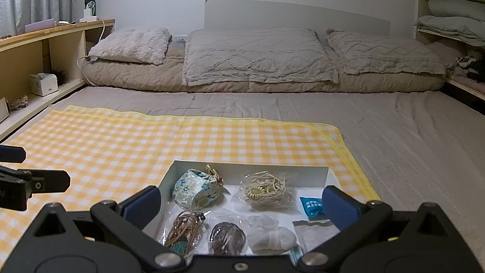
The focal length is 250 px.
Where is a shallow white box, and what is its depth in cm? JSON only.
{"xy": [305, 174], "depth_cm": 48.3}
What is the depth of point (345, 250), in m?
0.058
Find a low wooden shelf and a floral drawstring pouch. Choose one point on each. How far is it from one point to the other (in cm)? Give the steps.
Low wooden shelf: pixel (36, 60), depth ≈ 89.5 cm
Floral drawstring pouch: pixel (197, 188), depth ≈ 42.2 cm
Offset in the image plane ≈ 104.5 cm
Depth offset = 89.5 - 42.2 = 47.3 cm
Total distance = sqrt(offset in the image plane^2 + depth offset^2) = sqrt(104.5^2 + 47.3^2) = 114.7 cm
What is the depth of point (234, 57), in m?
1.085
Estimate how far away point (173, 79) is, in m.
1.043
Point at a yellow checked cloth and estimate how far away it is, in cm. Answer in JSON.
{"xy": [137, 144], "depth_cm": 63.9}
